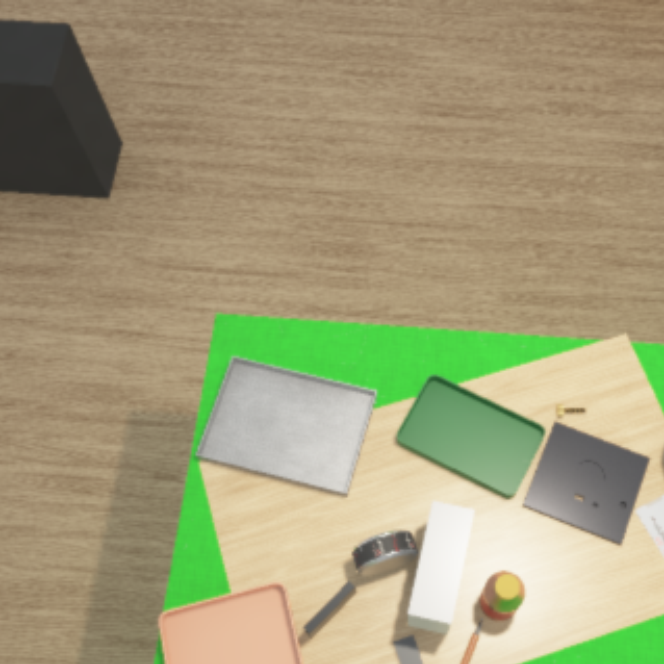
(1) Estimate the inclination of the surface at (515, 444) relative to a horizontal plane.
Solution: 0 degrees
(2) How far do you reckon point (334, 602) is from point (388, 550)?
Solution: 10.1 cm
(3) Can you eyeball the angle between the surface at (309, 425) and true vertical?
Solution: 90 degrees
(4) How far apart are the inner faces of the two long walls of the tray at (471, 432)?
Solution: 11.4 cm
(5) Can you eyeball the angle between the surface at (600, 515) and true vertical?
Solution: 89 degrees
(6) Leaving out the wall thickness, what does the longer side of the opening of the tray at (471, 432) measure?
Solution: 18.6 cm
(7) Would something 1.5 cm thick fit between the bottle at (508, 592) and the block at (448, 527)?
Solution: yep
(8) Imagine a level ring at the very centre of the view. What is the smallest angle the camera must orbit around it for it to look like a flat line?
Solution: 63 degrees
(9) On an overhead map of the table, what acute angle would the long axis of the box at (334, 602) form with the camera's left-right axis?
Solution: 44 degrees
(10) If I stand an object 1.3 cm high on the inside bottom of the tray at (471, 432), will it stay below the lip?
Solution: yep
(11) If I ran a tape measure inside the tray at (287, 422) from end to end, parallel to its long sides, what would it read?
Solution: 22.0 cm
